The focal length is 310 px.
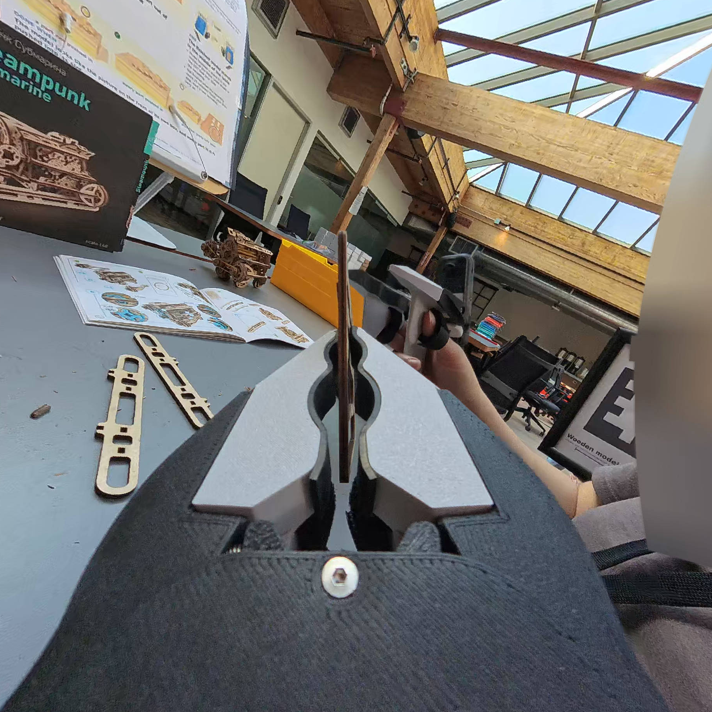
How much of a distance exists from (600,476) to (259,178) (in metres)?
5.76

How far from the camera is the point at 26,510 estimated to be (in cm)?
12.4

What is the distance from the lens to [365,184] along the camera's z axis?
4.88m

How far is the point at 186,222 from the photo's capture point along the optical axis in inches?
176.10

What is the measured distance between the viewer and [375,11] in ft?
11.16

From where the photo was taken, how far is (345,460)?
0.11 m

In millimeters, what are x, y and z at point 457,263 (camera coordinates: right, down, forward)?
(126, -116, 393)

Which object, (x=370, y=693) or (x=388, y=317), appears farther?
(x=388, y=317)

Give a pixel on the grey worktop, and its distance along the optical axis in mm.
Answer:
[37,329], 215 mm

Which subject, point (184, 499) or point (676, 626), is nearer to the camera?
point (184, 499)

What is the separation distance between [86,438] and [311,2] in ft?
19.62

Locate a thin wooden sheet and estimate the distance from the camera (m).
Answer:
(342, 349), 0.118 m

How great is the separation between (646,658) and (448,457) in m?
0.21

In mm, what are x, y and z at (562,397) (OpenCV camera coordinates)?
(3238, 650, 4975)

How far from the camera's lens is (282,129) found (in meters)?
4.83

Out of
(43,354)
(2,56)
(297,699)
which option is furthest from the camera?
(2,56)

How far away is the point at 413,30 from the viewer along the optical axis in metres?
3.96

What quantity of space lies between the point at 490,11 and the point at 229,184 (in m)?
6.04

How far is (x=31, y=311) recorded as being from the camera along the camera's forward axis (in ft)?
0.75
